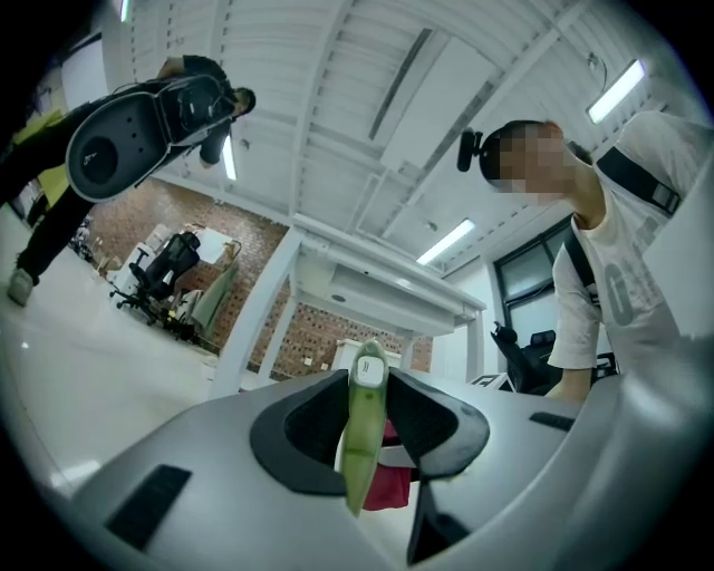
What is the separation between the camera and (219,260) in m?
2.010

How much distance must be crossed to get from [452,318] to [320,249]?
1.827 ft

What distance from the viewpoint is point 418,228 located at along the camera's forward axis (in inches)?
113.63

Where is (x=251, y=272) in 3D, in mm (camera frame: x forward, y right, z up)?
(2389, -1765, 228)

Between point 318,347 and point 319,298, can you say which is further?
point 318,347

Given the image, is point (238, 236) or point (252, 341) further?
point (238, 236)

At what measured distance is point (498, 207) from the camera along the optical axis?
209.5 cm

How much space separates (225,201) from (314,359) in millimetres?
3435

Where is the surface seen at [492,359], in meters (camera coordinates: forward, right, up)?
(1.852, 1.729, -0.976)

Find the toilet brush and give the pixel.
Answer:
(363, 436)

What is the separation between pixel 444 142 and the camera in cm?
159.3

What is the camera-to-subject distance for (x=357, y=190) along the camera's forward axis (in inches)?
98.63

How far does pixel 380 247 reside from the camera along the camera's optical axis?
10.382 ft

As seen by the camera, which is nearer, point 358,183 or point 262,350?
point 262,350

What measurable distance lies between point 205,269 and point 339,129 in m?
2.834

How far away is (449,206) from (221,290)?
11.343 feet

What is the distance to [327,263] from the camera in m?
0.569

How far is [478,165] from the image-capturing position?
5.579ft
